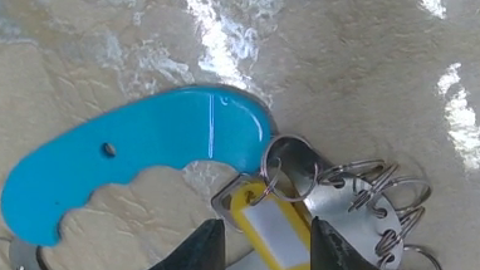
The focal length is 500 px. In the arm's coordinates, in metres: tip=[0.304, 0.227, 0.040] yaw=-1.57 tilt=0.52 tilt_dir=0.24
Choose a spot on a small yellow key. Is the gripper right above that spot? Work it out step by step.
Small yellow key: pixel (278, 232)
Spot straight below the gripper: (275, 195)
Offset right in the picture ≈ 0.001 m
Offset up in the picture ≈ -0.016 m
Picture right, in the arm's axes = (cos(yaw), sin(yaw)) = (cos(-1.57), sin(-1.57)) = (0.001, -1.000)
Picture up, in the arm's axes = (-sin(yaw), cos(yaw)) = (1.000, 0.001)
Move = offset right × picture right + offset up × picture up = 0.001 × (0.001, -1.000) + (-0.016) × (1.000, 0.001) = (-0.016, -0.001) m
New position = tip + move = (0.304, 0.227) + (-0.016, -0.001) = (0.288, 0.226) m
Length of the move = √((-0.016)² + (-0.001)²) = 0.016 m
Lined up (within 0.02 m)? 0.016 < 0.02, so yes
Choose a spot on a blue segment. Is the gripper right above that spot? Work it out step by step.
Blue segment: pixel (177, 128)
Spot straight below the gripper: (275, 195)
Offset right in the picture ≈ -0.035 m
Offset up in the picture ≈ 0.021 m
Picture right, in the arm's axes = (cos(yaw), sin(yaw)) = (cos(-1.57), sin(-1.57)) = (0.001, -1.000)
Picture up, in the arm's axes = (-sin(yaw), cos(yaw)) = (1.000, 0.001)
Move = offset right × picture right + offset up × picture up = -0.035 × (0.001, -1.000) + 0.021 × (1.000, 0.001) = (0.021, 0.035) m
New position = tip + move = (0.304, 0.227) + (0.021, 0.035) = (0.325, 0.262) m
Length of the move = √(0.021² + 0.035²) = 0.041 m
Lined up (within 0.02 m)? 0.041 ≥ 0.02, so no
